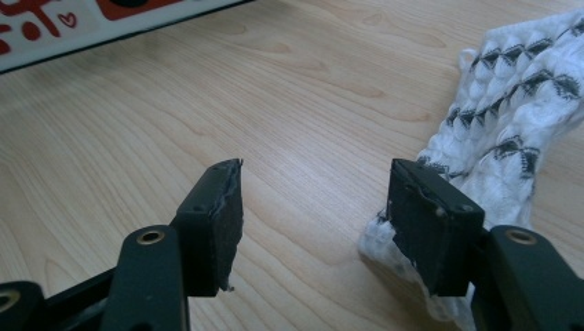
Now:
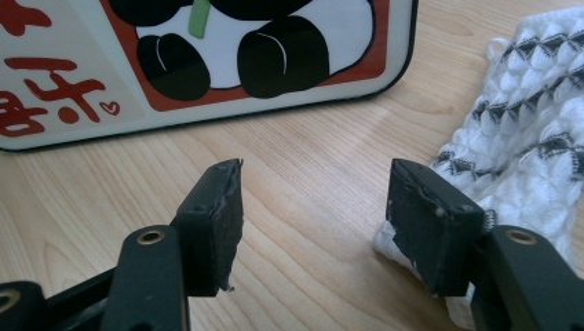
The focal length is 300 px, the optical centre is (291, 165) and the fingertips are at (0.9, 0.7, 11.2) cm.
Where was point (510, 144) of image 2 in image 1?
[477, 148]
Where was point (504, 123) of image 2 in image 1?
[473, 128]
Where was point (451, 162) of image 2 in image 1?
[427, 166]
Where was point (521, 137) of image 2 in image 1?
[486, 140]
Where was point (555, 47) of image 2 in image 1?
[515, 57]
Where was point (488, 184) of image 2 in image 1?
[459, 185]
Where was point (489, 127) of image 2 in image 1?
[461, 132]
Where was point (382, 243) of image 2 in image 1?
[366, 246]
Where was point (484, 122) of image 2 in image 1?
[456, 127]
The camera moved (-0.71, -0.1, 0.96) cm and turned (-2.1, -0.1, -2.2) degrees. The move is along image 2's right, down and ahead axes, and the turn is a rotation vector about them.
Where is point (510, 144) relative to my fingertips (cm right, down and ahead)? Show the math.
In image 1: (477, 148)
Lens distortion: small
With the camera's turn undone = (477, 148) rotated by (2.1, 0.1, 2.2) degrees = (479, 144)
Shift in x = 479 - 510 = -31 px
Pixels from centre = 479 - 291 = 188 px
Depth = (focal length × move right - pixels from centre × move ahead) / shift = (300 × (-0.71) - 188 × 0.96) / (-31) = (-213 - 180.48) / (-31) = -393.48 / (-31) = 12.7 cm
Right of the camera = (x - centre x) × depth / focal length = (510 - 291) × 12.7 / 300 = 9.3 cm
Down from the camera = (y - centre y) × depth / focal length = (144 - 165) × 12.7 / 300 = -0.9 cm
From the fingertips = (right, down, depth) - fingertips = (9.3, -0.9, 12.7) - (0.9, 0.7, 11.2) = (8.4, -1.6, 1.5) cm
Is that point where the fingertips would close? no
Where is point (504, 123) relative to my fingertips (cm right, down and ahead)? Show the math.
In image 1: (473, 128)
Lens distortion: small
With the camera's turn undone = (473, 128) rotated by (2.1, 0.1, 2.2) degrees = (476, 124)
Shift in x = 476 - 504 = -28 px
Pixels from centre = 476 - 291 = 185 px
Depth = (focal length × move right - pixels from centre × move ahead) / shift = (300 × (-0.71) - 185 × 0.96) / (-28) = (-213 - 177.6) / (-28) = -390.6 / (-28) = 14.0 cm
Right of the camera ≈ 10.1 cm
Down from the camera ≈ -2.0 cm
From the fingertips = (right, down, depth) - fingertips = (10.1, -2.0, 14.0) - (0.9, 0.7, 11.2) = (9.2, -2.7, 2.8) cm
Is that point where the fingertips would close? no
